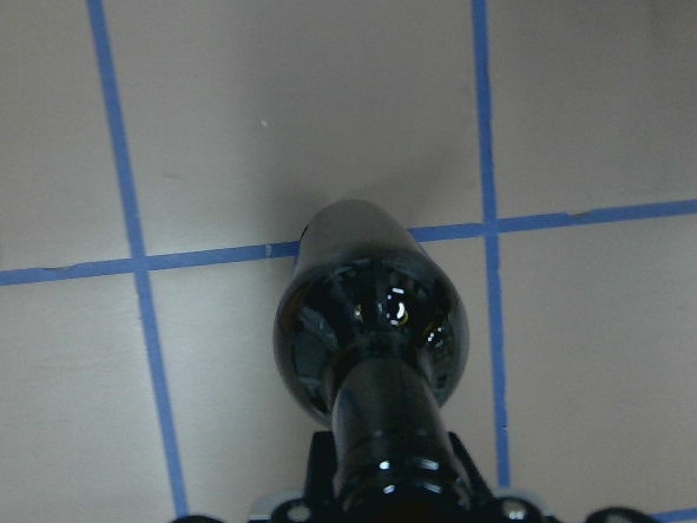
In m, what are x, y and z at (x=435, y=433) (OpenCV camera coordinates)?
(0.022, 0.043, 0.134)

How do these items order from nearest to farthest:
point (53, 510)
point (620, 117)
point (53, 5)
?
1. point (53, 5)
2. point (620, 117)
3. point (53, 510)

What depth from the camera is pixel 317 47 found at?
1.163 ft

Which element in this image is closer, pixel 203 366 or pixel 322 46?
pixel 322 46

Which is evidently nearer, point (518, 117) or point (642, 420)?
point (518, 117)

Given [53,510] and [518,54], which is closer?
[518,54]

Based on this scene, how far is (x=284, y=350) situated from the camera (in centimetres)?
19.7

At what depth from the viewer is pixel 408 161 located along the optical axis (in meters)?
0.369

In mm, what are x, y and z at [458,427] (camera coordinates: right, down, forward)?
(81, 123, 402)

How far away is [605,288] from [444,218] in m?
0.128

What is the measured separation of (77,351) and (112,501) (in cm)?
11.6

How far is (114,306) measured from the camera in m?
0.374

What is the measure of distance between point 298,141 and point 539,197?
169 mm

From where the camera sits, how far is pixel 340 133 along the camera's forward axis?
1.193ft

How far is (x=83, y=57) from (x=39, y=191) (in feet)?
0.302

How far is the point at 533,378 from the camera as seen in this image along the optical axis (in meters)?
0.398

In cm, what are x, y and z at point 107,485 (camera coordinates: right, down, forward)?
(-17.6, 16.4, 39.5)

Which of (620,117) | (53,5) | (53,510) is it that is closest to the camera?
(53,5)

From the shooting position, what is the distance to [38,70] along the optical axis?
348 mm

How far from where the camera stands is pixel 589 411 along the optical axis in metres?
0.405

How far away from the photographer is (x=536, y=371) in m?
0.398

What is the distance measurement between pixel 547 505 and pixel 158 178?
0.372m

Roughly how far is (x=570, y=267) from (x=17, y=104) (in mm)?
387
